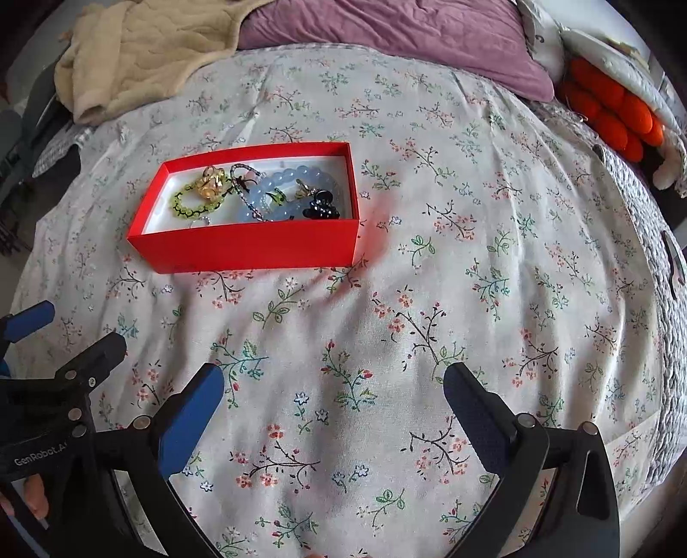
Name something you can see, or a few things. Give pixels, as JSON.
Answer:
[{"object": "purple pillow", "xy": [386, 38]}]

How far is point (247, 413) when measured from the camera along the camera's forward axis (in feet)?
0.535

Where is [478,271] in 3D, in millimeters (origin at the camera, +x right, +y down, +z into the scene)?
(127, -17, 212)

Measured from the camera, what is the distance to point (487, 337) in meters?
0.186

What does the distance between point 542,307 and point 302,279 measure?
0.222 metres

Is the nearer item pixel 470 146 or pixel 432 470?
pixel 432 470

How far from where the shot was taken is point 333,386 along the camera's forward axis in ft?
0.569

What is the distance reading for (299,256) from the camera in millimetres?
199

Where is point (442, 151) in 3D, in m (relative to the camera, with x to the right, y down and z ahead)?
(0.131, -0.171, 0.274)

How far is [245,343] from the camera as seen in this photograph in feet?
0.615

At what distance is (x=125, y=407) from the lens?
0.500 feet

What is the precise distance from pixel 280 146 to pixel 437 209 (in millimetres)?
161

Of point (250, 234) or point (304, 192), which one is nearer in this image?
point (250, 234)

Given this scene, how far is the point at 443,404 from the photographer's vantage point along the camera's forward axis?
0.163m

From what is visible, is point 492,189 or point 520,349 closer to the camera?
point 520,349

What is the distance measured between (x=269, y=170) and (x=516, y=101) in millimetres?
486

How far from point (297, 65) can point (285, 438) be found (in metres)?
0.506

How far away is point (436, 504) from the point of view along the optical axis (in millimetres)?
130
